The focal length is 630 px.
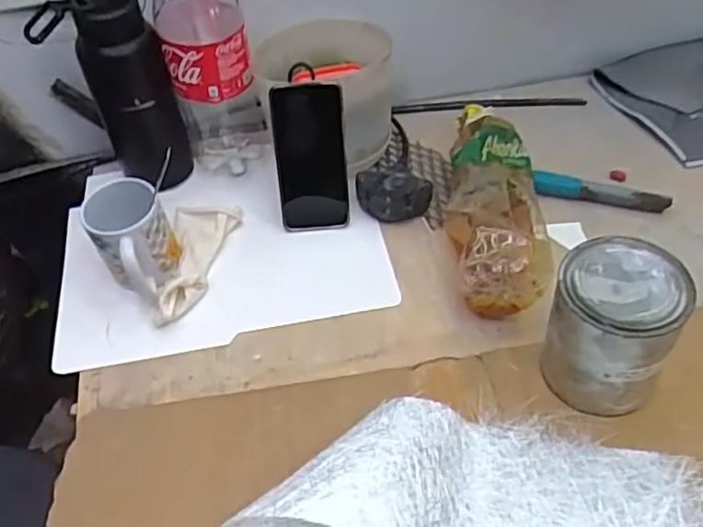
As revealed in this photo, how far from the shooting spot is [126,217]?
2.157 feet

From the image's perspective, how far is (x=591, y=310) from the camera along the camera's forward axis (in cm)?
50.7

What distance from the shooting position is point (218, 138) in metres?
0.841

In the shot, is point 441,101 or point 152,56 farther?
point 441,101

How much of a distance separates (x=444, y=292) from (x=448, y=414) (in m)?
0.157

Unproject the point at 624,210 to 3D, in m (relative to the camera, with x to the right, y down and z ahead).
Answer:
(0.328, -0.064, 0.761)

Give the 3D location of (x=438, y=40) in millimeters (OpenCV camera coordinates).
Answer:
(132, -337, 960)

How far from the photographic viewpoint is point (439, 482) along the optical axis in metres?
0.523

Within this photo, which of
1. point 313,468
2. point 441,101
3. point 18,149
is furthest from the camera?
point 441,101

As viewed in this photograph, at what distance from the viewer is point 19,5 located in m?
0.748

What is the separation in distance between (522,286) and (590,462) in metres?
0.172

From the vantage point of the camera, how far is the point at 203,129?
86.3cm

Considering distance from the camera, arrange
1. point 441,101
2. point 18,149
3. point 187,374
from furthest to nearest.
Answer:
point 441,101 > point 18,149 > point 187,374

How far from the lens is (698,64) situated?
3.113ft

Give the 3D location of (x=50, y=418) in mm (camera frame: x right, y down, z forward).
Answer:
(-564, 290, 1185)

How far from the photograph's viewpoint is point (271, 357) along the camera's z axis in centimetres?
64.3

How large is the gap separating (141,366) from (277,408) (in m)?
0.152

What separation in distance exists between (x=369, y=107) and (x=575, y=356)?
378 millimetres

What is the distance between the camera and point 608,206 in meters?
0.766

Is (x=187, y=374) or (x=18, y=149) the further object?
(x=18, y=149)

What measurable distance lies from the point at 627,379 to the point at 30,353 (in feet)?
3.409

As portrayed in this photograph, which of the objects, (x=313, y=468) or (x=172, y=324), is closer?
(x=313, y=468)

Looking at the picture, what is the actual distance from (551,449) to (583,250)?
0.585ft
